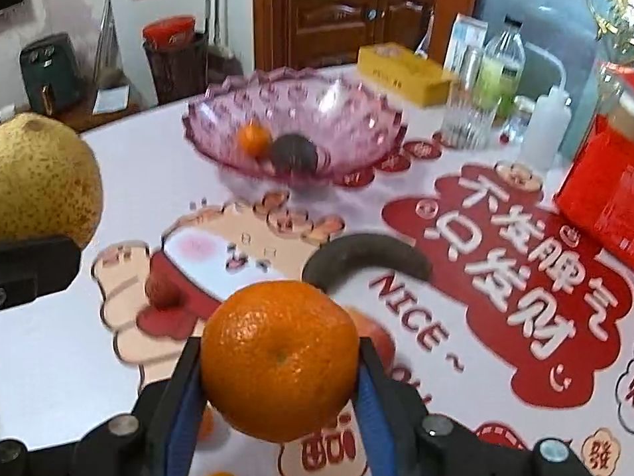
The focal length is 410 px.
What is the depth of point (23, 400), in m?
0.293
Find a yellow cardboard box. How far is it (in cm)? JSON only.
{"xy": [411, 76], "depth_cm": 63.9}
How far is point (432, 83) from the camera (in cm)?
62.2
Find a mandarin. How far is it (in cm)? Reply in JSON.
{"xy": [278, 348], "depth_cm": 9.5}
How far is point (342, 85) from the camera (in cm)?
56.0
